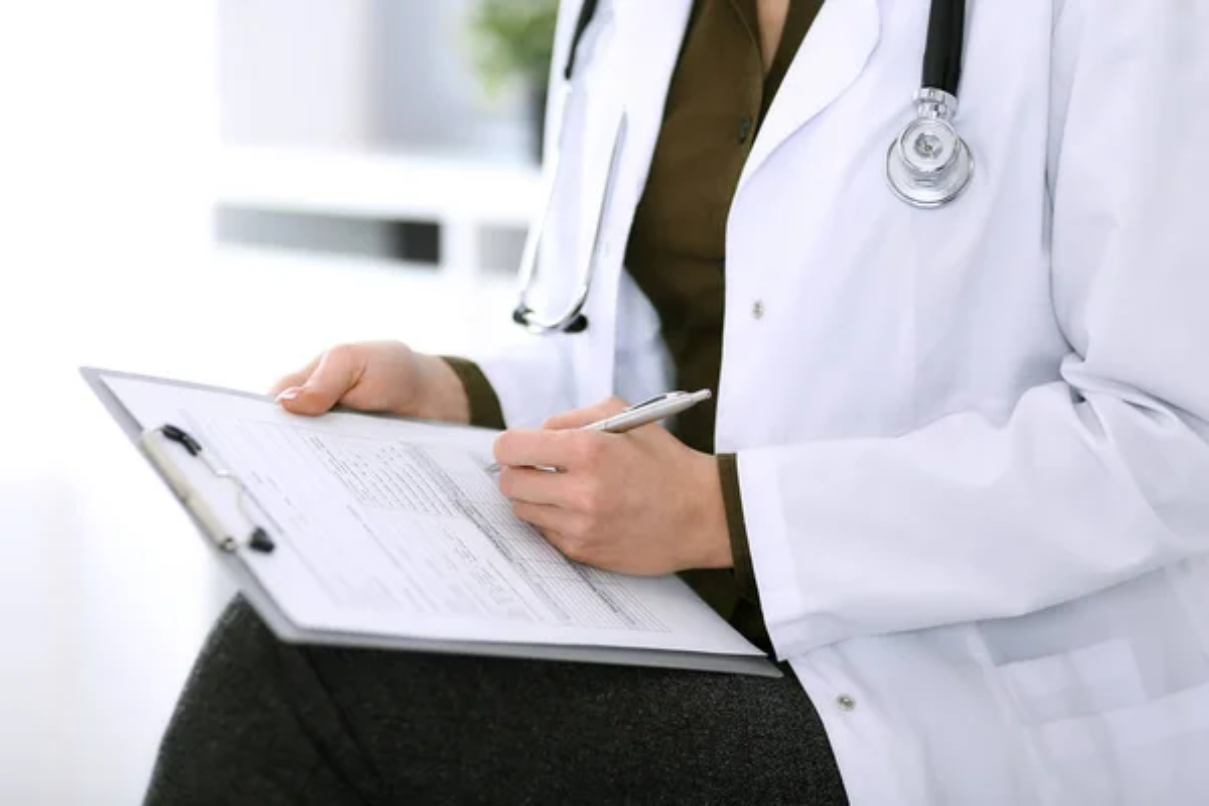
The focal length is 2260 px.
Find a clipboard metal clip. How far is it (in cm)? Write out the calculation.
Location: (194, 498)
Edges: (150, 430), (262, 553)
Size in the image = √((262 − 150)² + (553 − 430)²) = 166 px
Actual size ≈ 7.6 cm
Distance = focal length × actual size ÷ size in the image = 2260 × 7.6 ÷ 166 = 103.5 cm
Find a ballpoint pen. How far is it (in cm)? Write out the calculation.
Location: (641, 414)
Edges: (488, 466), (708, 391)
Size in the image = √((708 − 488)² + (466 − 391)²) = 232 px
Actual size ≈ 11.6 cm
Distance = focal length × actual size ÷ size in the image = 2260 × 11.6 ÷ 232 = 113.0 cm
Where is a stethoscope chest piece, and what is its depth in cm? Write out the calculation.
Location: (929, 154)
Edges: (925, 208), (935, 89)
Size in the image = √((935 − 925)² + (208 − 89)²) = 119 px
Actual size ≈ 6.1 cm
Distance = focal length × actual size ÷ size in the image = 2260 × 6.1 ÷ 119 = 115.8 cm
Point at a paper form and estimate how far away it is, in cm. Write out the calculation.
Location: (414, 534)
Edges: (105, 377), (752, 649)
Size in the image = √((752 − 105)² + (649 − 377)²) = 702 px
Actual size ≈ 33.8 cm
Distance = focal length × actual size ÷ size in the image = 2260 × 33.8 ÷ 702 = 108.8 cm
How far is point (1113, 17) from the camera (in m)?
1.113
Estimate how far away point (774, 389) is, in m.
1.206
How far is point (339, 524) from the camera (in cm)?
105.2
